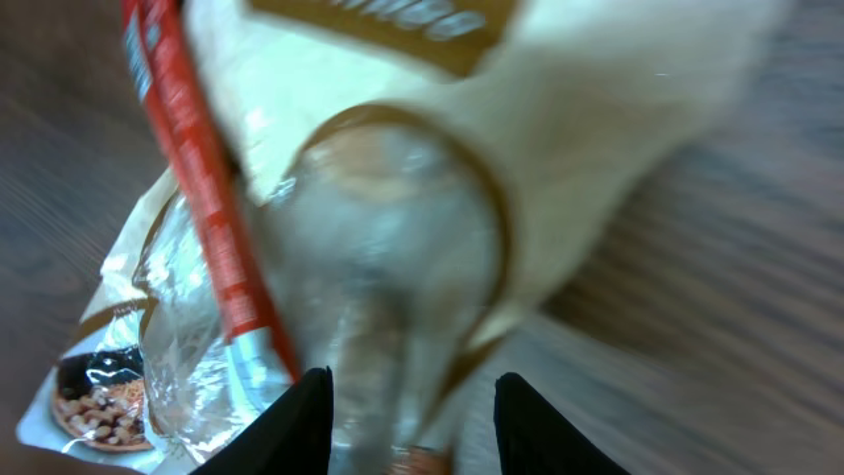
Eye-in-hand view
- how far left-right is the printed label near [441, 31] relative to the hand
Answer in cm. Just the number. Positive means right.
= +0.5
- In the gripper's own coordinates, how far up or down is the printed label near [441, 31] from its approach axis (cm)? Just the number. Use signs: + is down.
= -7.3
- how far is the printed label near [441, 31] in front of gripper along the direction its pointing
Answer in cm. Just the number.
= 3.1
